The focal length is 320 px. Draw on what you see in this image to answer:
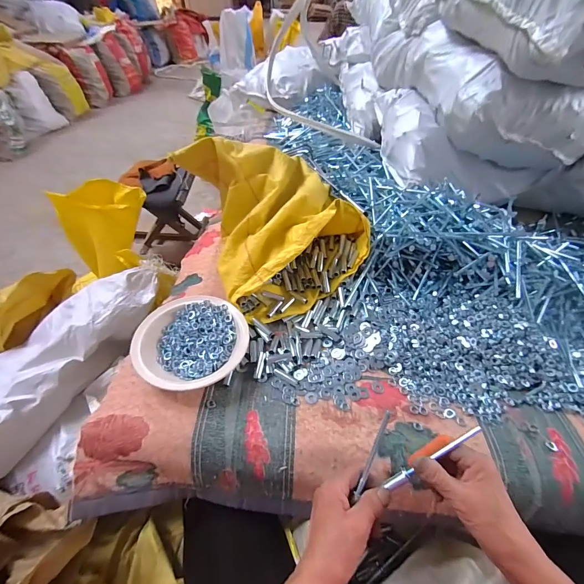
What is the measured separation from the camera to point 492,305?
0.580m

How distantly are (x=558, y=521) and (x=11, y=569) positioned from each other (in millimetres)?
843

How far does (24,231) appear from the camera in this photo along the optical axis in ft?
4.896

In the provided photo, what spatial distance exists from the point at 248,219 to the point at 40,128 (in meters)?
2.469

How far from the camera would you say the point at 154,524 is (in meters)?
0.721

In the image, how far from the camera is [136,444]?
16.96 inches

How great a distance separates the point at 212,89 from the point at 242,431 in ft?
5.412

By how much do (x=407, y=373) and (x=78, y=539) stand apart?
0.597 meters

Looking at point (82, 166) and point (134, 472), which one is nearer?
point (134, 472)

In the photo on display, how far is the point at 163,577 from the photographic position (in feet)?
2.016

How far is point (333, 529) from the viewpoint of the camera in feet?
1.021

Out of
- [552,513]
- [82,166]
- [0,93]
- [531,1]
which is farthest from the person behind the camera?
[0,93]

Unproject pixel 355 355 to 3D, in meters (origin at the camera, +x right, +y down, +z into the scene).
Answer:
(0.107, 0.108, 0.543)

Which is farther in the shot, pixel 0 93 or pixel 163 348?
pixel 0 93

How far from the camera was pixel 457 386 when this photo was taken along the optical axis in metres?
0.504

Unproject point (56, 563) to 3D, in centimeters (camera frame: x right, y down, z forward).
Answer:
(-36.3, 41.7, 49.3)

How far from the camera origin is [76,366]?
743 millimetres

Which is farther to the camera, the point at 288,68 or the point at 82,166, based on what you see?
the point at 82,166

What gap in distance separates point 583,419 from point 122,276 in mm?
967

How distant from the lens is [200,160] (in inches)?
24.88

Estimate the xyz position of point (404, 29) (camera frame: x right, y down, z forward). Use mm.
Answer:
(275, -642, 785)

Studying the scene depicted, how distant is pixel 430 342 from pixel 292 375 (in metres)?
0.241

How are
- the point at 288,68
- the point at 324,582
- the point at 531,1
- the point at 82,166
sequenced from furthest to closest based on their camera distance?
the point at 82,166
the point at 288,68
the point at 531,1
the point at 324,582
